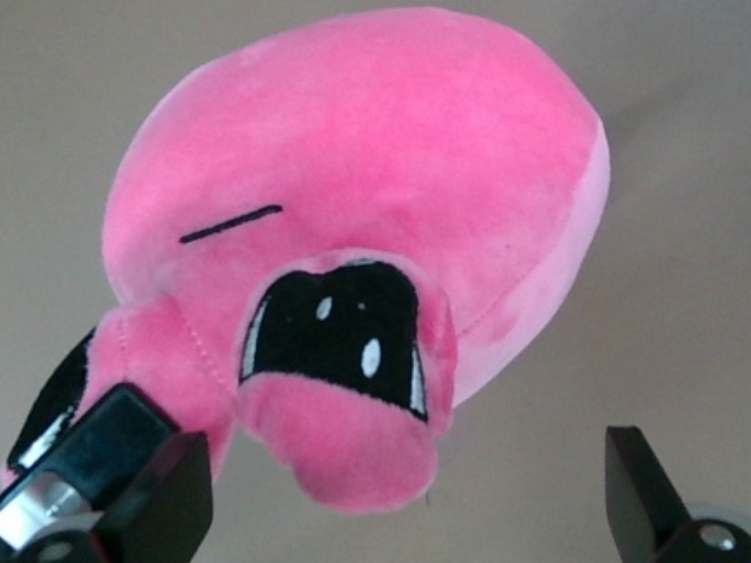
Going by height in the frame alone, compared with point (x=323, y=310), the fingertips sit lower.
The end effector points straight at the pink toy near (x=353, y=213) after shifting 23 mm left and 44 mm up.
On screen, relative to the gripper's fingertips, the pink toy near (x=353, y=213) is higher.
